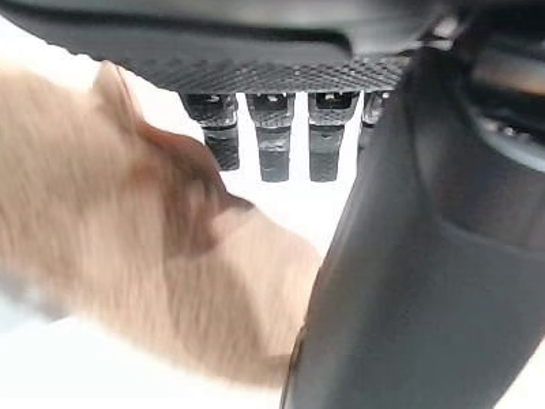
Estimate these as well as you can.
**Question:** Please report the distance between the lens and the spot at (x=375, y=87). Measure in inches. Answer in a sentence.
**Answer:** The depth is 3.3 inches.

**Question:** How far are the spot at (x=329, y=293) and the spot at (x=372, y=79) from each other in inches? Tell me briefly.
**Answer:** About 1.7 inches.

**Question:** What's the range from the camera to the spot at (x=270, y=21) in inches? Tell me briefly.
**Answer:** About 2.1 inches from the camera.

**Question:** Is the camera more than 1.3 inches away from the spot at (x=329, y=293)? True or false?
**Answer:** True

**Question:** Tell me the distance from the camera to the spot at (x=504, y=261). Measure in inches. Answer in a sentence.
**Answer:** The spot at (x=504, y=261) sits about 2.3 inches away.

